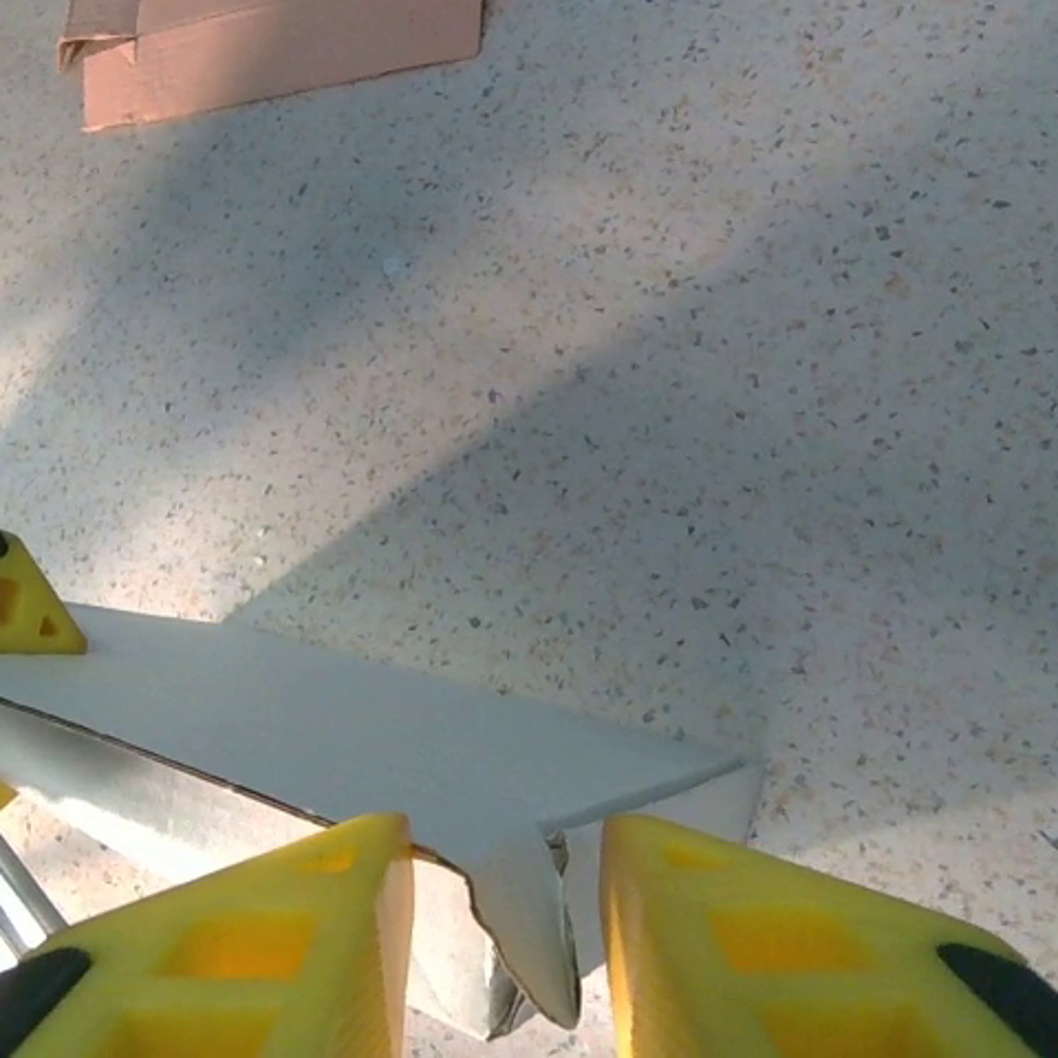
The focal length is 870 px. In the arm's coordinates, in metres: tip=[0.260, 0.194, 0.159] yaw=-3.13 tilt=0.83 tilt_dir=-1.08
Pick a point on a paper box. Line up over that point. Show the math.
Paper box: pixel (159, 60)
Spot straight below the gripper: (563, 845)
Gap right in the picture ≈ -0.241 m
Gap up in the picture ≈ 0.324 m
Picture right, in the arm's axes = (cos(yaw), sin(yaw)) = (cos(-3.13), sin(-3.13)) = (-1.000, -0.012)
Picture up, in the arm's axes = (-sin(yaw), cos(yaw)) = (0.012, -1.000)
Move = gap right × picture right + gap up × picture up = -0.241 × (-1.000, -0.012) + 0.324 × (0.012, -1.000) = (0.245, -0.321) m
Goal = tip + move = (0.260, 0.194) + (0.245, -0.321) = (0.505, -0.127) m
Distance to move = √(0.245² + (-0.321)²) = 0.404 m
Lined up before the move (within 0.02 m)? 0.404 ≥ 0.02, so no
